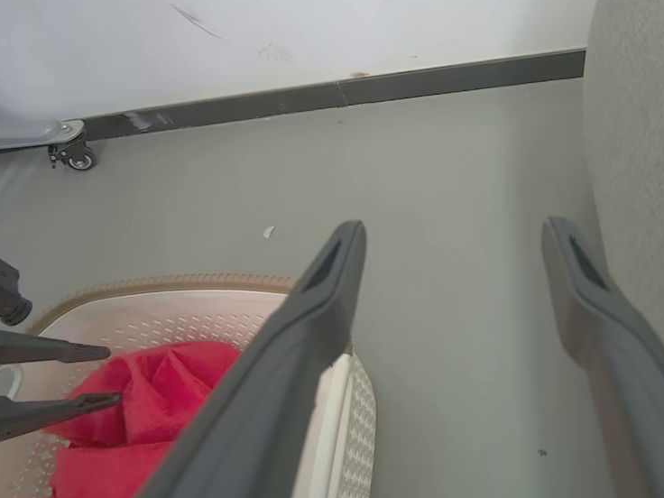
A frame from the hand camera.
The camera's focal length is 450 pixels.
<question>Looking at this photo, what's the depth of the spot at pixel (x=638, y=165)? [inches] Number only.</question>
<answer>7.9</answer>
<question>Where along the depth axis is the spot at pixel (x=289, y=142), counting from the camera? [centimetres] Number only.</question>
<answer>68.5</answer>
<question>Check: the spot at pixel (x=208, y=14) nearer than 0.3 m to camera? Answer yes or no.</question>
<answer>No.</answer>
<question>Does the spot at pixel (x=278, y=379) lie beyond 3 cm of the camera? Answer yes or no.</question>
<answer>Yes.</answer>
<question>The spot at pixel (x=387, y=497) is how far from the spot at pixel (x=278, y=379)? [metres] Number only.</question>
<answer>0.373</answer>
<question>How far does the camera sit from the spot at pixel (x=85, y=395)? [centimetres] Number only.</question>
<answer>35.8</answer>
